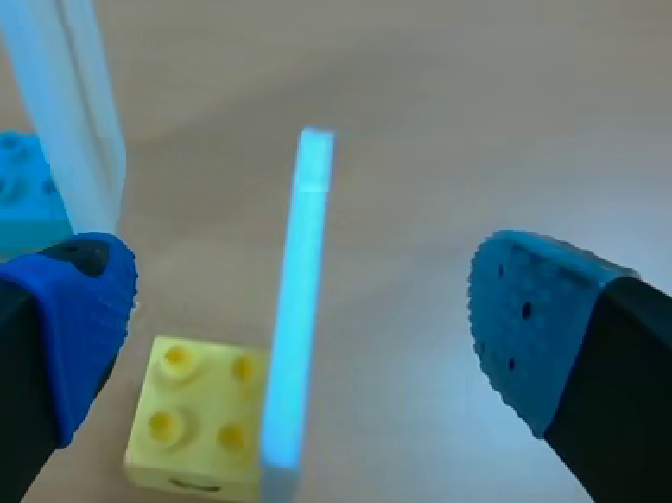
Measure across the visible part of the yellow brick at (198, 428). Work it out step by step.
True size: about 3.4 cm
Edge pixels: (189, 493), (210, 342)
Size in the image = sqrt((210 - 189)^2 + (493 - 342)^2) = 152 px
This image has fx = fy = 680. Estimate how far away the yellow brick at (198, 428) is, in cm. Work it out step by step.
Distance from the camera = focal length * true size / size in the image = 680 * 3.4 / 152 = 15.2 cm
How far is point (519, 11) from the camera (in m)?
0.26
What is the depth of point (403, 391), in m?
0.18
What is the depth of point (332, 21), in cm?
25.2
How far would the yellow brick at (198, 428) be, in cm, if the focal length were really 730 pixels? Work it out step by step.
Distance from the camera = focal length * true size / size in the image = 730 * 3.4 / 152 = 16.3 cm
